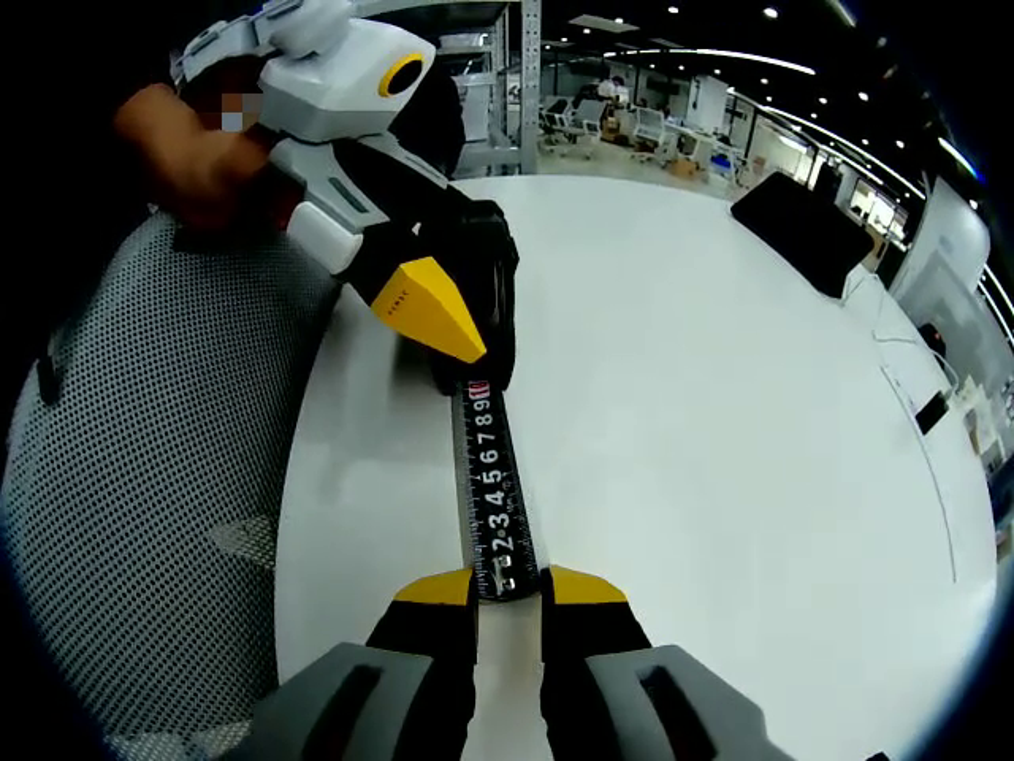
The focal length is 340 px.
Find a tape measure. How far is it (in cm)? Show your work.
Position in the image: (491, 495)
Opposite edges: (459, 497), (520, 484)
Apparent size = √((520 − 459)² + (497 − 484)²) = 62 px
Physical size ≈ 2.6 cm
Distance from the camera = focal length × physical size / apparent size = 340 × 2.6 / 62 = 14.3 cm
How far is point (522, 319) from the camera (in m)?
0.222
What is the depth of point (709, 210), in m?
0.403
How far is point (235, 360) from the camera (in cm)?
16.0
